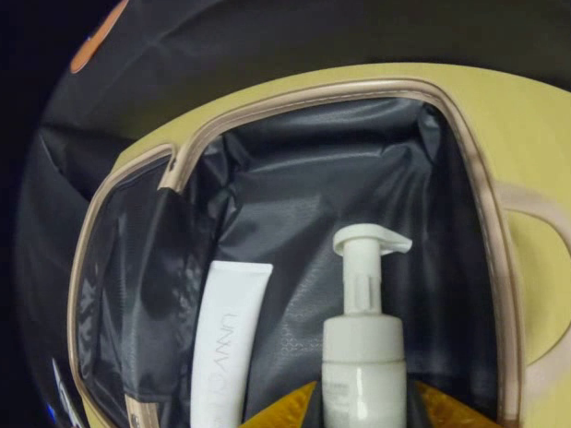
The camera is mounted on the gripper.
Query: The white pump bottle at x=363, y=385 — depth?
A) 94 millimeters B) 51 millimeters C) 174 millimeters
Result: A)
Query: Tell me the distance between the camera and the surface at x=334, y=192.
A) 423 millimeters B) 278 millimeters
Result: B)
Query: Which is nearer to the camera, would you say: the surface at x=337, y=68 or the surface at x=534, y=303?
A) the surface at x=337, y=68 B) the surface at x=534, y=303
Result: B)
